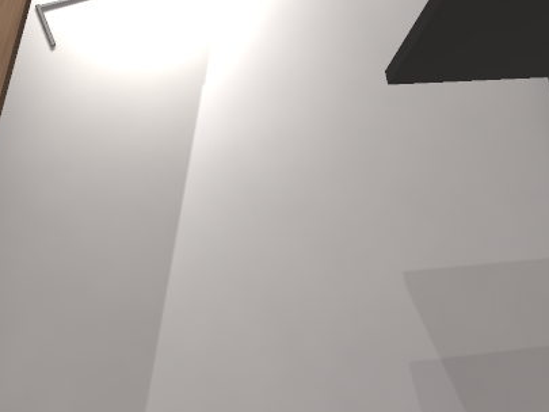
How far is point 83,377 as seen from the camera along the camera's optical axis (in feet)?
1.65

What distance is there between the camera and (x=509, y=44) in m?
0.47

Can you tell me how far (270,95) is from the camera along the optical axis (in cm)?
58.1

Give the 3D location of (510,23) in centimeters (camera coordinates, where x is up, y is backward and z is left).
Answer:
(8.5, -44.8, -11.1)

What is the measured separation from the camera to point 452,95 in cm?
60.5

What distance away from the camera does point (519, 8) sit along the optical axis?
0.44 m

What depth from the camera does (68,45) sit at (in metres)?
0.57

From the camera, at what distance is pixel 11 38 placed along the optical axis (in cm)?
54.2

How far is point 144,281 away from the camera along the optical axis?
526 mm

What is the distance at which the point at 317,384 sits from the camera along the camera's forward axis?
0.52m

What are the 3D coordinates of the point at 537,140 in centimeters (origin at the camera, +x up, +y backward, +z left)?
(4.2, -60.5, -16.6)

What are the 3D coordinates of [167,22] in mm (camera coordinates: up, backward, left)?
(113, -585, 66)
